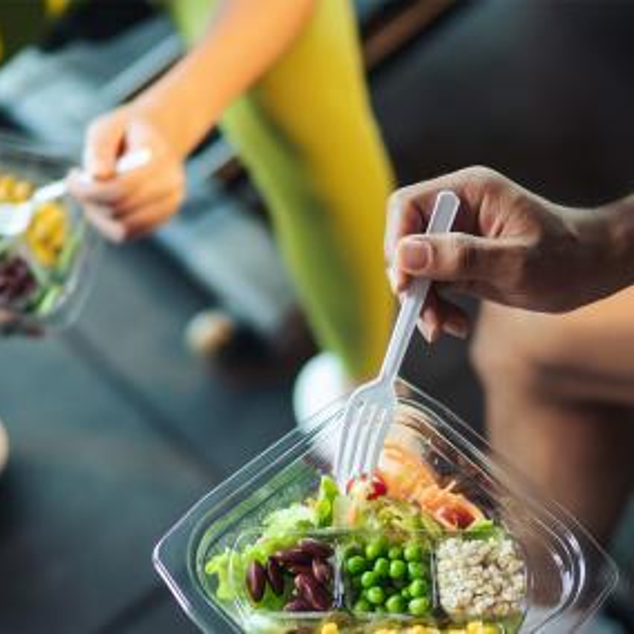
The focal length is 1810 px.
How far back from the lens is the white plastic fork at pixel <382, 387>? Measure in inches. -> 35.8 inches
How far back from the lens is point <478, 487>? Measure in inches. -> 35.9 inches
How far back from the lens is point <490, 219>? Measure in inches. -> 34.7 inches
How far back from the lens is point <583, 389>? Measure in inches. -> 43.0 inches
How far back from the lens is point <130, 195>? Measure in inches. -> 43.1 inches
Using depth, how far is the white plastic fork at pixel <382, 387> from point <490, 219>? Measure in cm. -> 10.1 centimetres
